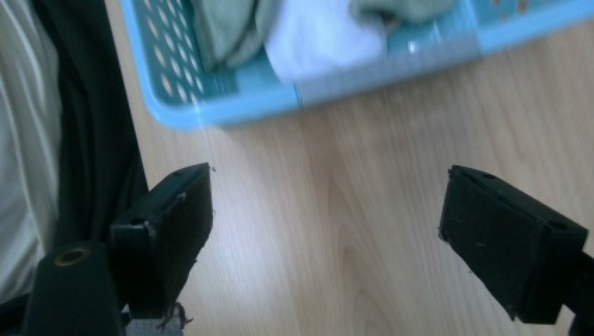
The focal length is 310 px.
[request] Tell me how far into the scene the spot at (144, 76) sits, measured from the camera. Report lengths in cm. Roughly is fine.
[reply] 14 centimeters.
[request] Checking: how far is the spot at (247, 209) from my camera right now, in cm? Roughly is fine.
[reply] 21 centimeters.
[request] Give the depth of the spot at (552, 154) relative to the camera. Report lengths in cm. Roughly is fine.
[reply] 20 centimeters.
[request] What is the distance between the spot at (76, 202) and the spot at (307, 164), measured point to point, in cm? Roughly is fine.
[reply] 20 centimeters.
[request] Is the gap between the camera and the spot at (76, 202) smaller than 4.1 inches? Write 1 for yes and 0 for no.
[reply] 0
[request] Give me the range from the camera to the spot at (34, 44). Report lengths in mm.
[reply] 225 millimeters.
